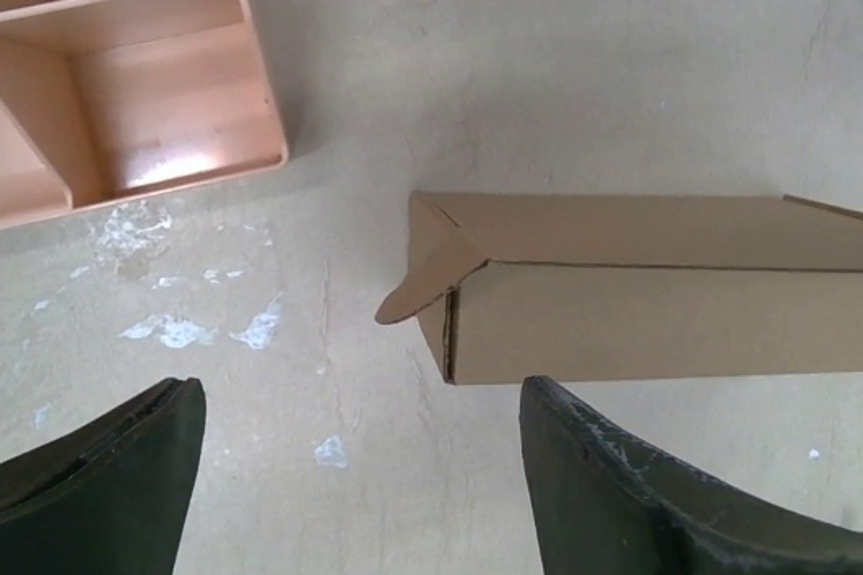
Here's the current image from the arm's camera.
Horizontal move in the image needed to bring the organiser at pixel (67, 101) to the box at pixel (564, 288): right.
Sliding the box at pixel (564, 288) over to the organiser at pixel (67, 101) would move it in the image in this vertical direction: up.
